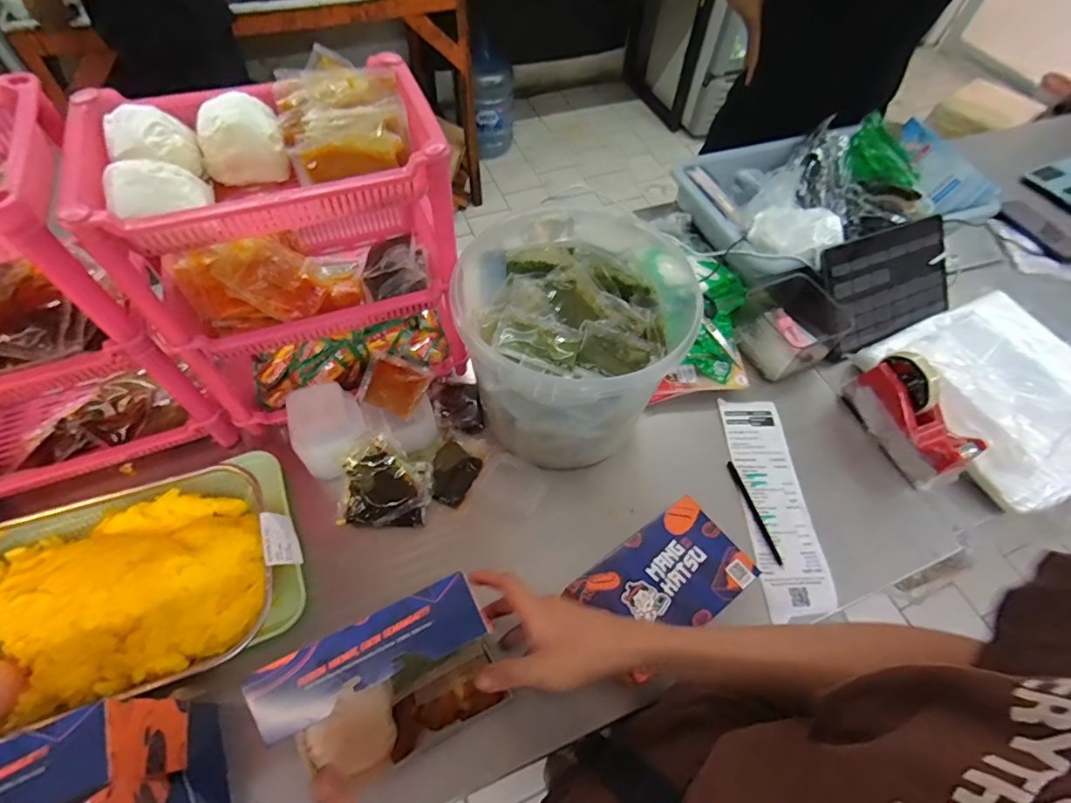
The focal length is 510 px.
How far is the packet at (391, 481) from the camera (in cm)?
59.6
